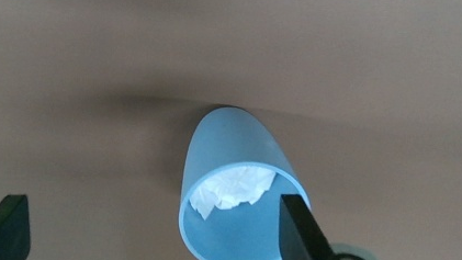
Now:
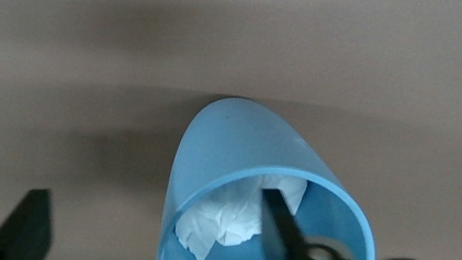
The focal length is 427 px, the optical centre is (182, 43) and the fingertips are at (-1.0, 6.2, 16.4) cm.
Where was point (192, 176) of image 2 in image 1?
[199, 165]
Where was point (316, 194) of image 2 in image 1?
[282, 176]
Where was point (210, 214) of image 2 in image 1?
[211, 188]
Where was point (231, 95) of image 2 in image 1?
[229, 105]
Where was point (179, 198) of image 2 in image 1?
[191, 179]
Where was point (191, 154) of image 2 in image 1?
[198, 150]
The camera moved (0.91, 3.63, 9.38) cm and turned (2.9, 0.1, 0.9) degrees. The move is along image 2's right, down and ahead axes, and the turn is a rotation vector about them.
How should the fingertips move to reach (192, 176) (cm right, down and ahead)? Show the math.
Same point in image 1: (199, 165)
Lens distortion: small
With the camera's turn undone = (199, 165) rotated by (-2.9, -0.1, -0.9) degrees = (201, 188)
Shift in y = 188 - 176 = 12 px
Pixels from centre = 188 - 43 = 145 px
Depth = (focal length * move down - pixels from centre * move ahead) / shift = (427 * 3.63 - 145 * 9.38) / 12 = (1550.01 - 1360.1) / 12 = 189.91 / 12 = 15.8 cm
Right of the camera = (x - centre x) * depth / focal length = (192 - 182) * 15.8 / 427 = 0.4 cm
Down from the camera = (y - centre y) * depth / focal length = (176 - 43) * 15.8 / 427 = 4.9 cm
Offset = (right, down, depth) - fingertips = (0.4, 4.9, 15.8) - (-1.0, 6.2, 16.4) = (1.4, -1.3, -0.6) cm
Between the fingers? maybe
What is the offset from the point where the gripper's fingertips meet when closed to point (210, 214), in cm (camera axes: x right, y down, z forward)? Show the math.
Same point in image 1: (211, 188)
Lens distortion: small
With the camera's turn undone = (211, 188) rotated by (-2.9, -0.1, -0.9) degrees = (213, 212)
Shift in x = 213 - 210 = 3 px, too small to triangulate
Estimated depth ~ 20.5 cm
Right of the camera = (x - centre x) * depth / focal length = (210 - 182) * 20.5 / 427 = 1.3 cm
Down from the camera = (y - centre y) * depth / focal length = (214 - 43) * 20.5 / 427 = 8.2 cm
Offset = (right, down, depth) - fingertips = (1.3, 8.2, 20.5) - (-1.0, 6.2, 16.4) = (2.3, 2.0, 4.1) cm
Between the fingers? no
